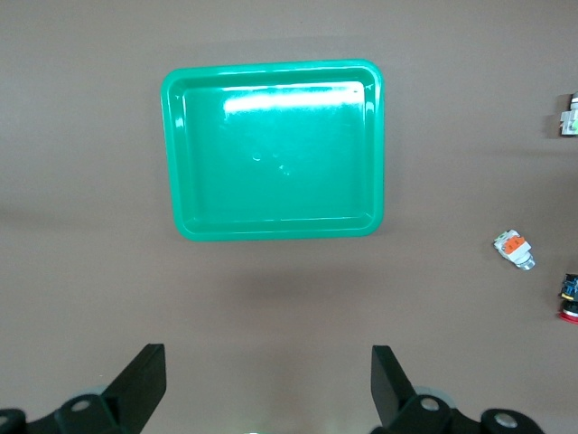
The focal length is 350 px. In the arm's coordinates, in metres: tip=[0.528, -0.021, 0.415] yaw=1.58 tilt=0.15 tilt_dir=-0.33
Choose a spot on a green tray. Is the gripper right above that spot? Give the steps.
Green tray: pixel (273, 149)
Spot straight below the gripper: (297, 201)
Gap right in the image ≈ -0.038 m
Gap up in the image ≈ 0.084 m
Image right, in the arm's axes = (cos(yaw), sin(yaw)) = (cos(1.58), sin(1.58)) = (-0.009, 1.000)
Image up, in the arm's axes = (-sin(yaw), cos(yaw)) = (-1.000, -0.009)
Move = gap right × image right + gap up × image up = -0.038 × (-0.009, 1.000) + 0.084 × (-1.000, -0.009) = (-0.084, -0.039) m
Target = tip + move = (0.528, -0.021) + (-0.084, -0.039) = (0.444, -0.060) m
Distance to move = √((-0.084)² + (-0.039)²) = 0.093 m
Lined up (within 0.02 m)? 0.093 ≥ 0.02, so no
